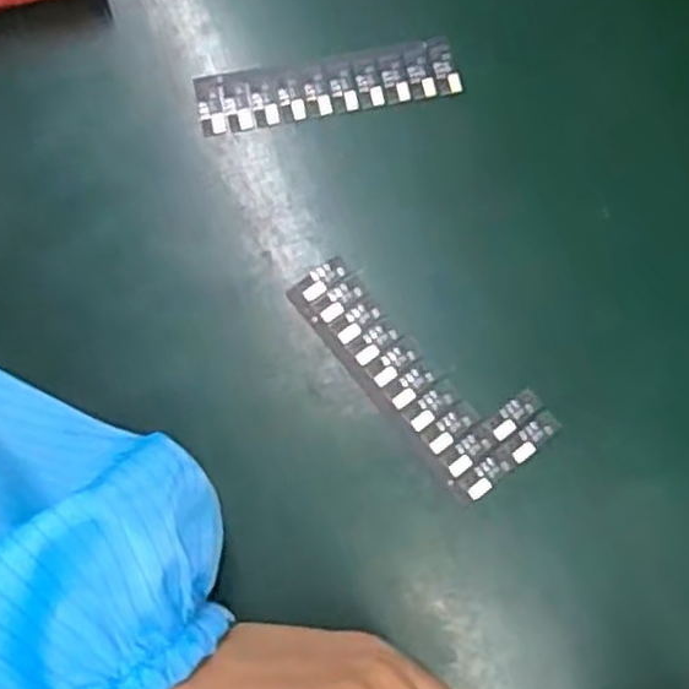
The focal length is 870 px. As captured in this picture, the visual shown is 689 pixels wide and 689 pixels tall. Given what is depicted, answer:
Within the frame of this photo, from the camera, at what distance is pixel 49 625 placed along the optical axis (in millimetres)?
233

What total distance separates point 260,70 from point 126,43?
0.055 m

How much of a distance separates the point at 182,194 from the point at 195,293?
0.039 metres

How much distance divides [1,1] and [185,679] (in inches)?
10.25

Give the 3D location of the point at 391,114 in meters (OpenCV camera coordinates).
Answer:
(0.019, -0.088, 0.338)

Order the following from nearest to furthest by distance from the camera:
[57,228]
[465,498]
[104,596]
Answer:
[104,596] → [465,498] → [57,228]

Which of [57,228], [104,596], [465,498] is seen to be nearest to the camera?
[104,596]

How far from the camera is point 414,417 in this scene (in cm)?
30.0

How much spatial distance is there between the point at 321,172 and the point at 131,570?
0.537ft

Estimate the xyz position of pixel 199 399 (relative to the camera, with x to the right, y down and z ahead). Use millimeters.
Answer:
(-49, 19, 309)

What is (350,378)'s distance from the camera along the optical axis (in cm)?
30.7

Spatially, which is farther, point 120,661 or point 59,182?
point 59,182

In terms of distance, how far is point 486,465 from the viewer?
29.4 centimetres

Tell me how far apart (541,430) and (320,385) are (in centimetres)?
7.9

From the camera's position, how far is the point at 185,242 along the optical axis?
1.070ft

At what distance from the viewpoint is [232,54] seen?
0.346 metres

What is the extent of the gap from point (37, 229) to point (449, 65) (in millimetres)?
167

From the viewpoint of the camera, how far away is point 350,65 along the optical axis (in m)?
0.342

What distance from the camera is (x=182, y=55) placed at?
0.347 meters

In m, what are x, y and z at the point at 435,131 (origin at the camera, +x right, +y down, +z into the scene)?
(0.036, -0.082, 0.340)

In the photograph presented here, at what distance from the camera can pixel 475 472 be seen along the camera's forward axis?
293 millimetres

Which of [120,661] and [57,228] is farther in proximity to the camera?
[57,228]

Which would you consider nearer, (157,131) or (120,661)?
(120,661)
